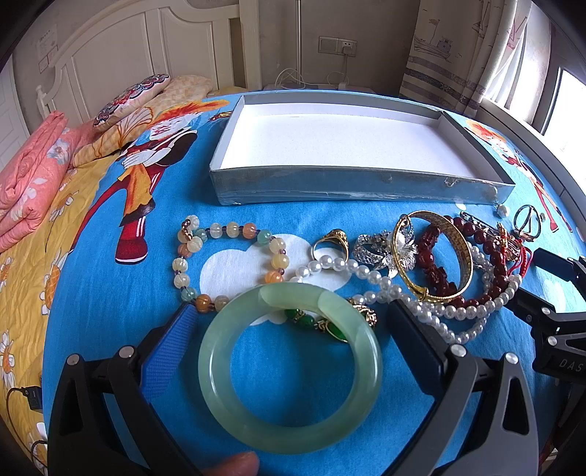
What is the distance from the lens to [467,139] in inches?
8.12

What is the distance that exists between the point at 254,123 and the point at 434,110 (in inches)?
10.12

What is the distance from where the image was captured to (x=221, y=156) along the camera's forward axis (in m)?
0.16

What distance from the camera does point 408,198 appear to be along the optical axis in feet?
0.52

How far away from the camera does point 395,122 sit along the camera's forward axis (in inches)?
9.96

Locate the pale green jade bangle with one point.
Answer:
[289,366]

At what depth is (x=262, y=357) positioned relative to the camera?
0.329 ft

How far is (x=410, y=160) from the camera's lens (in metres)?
0.20

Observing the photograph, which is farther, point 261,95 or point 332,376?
point 261,95

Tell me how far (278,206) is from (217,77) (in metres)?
1.01

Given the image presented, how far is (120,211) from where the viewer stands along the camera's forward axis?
162mm

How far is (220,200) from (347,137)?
150mm

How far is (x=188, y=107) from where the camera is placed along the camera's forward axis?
1.005 ft

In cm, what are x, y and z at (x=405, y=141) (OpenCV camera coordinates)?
(13.2, -11.7, 22.2)

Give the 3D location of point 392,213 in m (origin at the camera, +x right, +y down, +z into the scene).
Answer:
(0.074, -0.021, 0.155)

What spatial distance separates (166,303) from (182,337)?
0.04m

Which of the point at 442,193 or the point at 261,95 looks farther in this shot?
the point at 261,95

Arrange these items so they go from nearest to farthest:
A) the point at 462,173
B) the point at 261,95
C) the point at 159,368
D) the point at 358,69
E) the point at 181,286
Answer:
the point at 159,368 < the point at 181,286 < the point at 462,173 < the point at 261,95 < the point at 358,69
